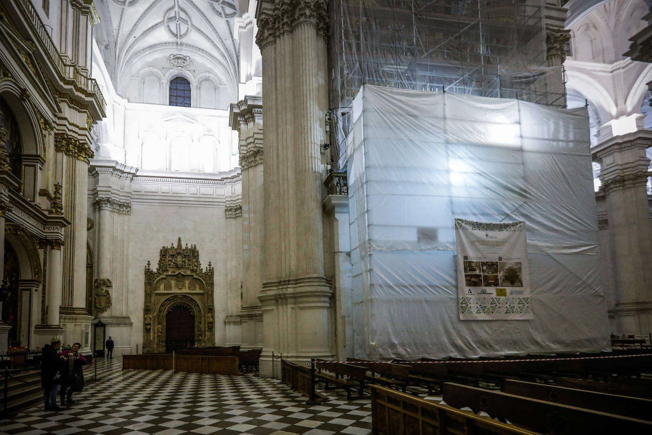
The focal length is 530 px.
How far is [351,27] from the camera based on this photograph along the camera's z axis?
15.2m

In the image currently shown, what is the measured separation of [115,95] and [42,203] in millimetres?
15011

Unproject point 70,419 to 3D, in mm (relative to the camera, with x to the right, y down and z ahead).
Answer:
(-4035, 3189, 8297)

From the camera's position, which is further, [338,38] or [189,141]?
[189,141]

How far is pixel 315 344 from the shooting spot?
12.7 meters

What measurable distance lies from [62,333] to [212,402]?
1003 cm

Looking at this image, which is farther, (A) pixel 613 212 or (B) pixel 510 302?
(A) pixel 613 212

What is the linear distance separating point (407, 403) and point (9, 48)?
43.5ft

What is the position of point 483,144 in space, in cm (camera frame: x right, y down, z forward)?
(392, -181, 1308)

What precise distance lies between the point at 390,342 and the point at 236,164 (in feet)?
71.7

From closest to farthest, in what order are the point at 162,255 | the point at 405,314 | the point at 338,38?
the point at 405,314 → the point at 338,38 → the point at 162,255

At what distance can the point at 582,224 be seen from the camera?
44.0ft

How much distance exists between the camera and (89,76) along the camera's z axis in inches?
797

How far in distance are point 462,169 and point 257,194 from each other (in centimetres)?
1084

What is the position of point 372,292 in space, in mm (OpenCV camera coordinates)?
(1022, 1645, 11492)

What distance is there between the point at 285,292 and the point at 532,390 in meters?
9.15

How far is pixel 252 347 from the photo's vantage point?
20.4 meters

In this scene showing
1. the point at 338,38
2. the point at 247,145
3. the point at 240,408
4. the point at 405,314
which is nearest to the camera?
the point at 240,408

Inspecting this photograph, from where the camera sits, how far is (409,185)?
12383 millimetres

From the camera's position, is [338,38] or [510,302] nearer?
[510,302]

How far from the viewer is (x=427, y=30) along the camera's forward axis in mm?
14836

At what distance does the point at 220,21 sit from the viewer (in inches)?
1194

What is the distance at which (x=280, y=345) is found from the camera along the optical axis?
521 inches
